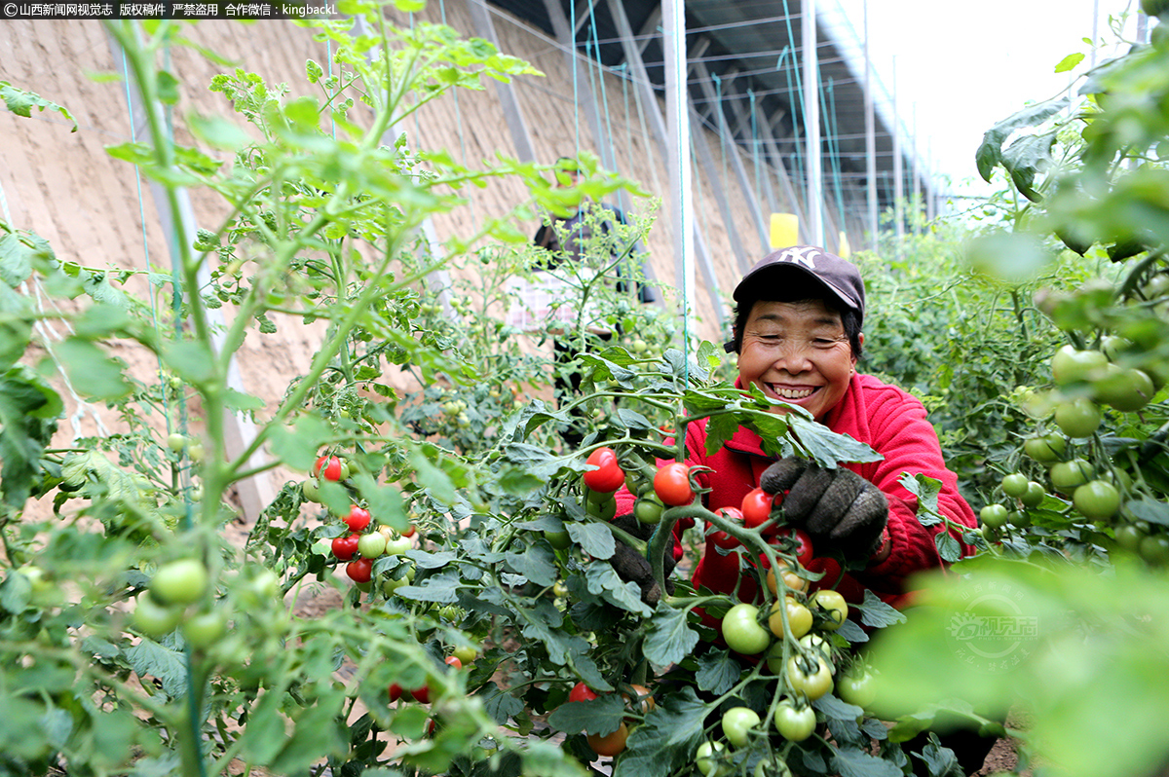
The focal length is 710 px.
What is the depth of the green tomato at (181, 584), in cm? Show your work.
Opposite edges: (150, 582), (206, 582)
Actual span ≈ 2.9 cm
Span in the image = 206 − 150 = 56 px
Depth = focal length × actual span ÷ span in the image = 710 × 2.9 ÷ 56 = 36.8 cm
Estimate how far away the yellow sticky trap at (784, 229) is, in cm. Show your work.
Opposite edges: (784, 213), (784, 248)
Actual span ≈ 11.5 cm
Span in the image = 248 − 213 = 35 px
Depth = focal length × actual span ÷ span in the image = 710 × 11.5 ÷ 35 = 233.3 cm
